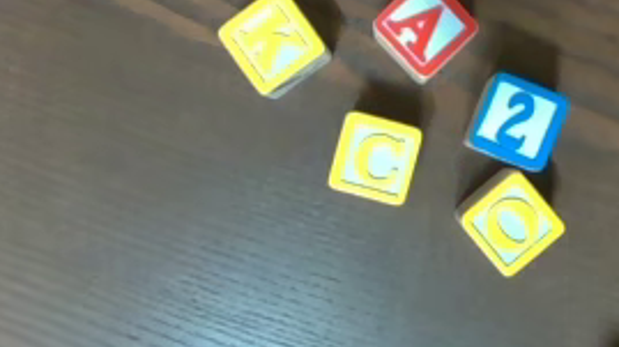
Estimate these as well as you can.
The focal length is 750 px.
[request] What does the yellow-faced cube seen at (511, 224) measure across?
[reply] 1.2 inches
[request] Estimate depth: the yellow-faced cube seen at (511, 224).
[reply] 11.0 inches
